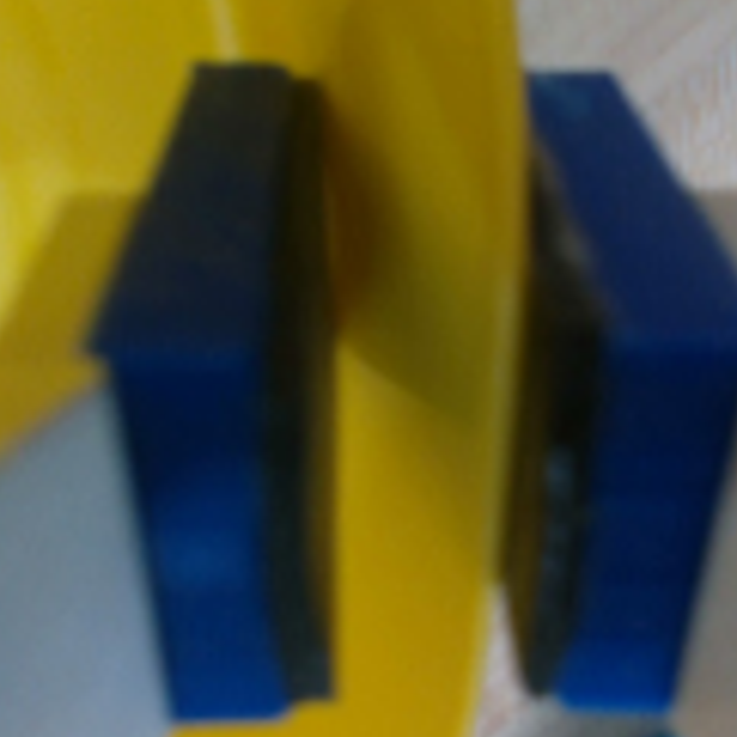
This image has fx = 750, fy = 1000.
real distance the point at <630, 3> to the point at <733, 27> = 0.7 inches.
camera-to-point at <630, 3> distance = 3.8 inches.
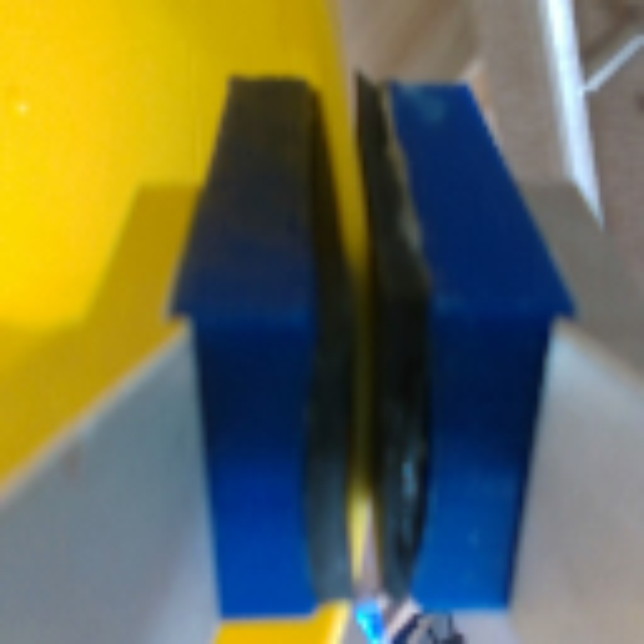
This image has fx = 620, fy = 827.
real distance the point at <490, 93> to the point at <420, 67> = 3.6 inches.
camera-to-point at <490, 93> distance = 24.2 inches.
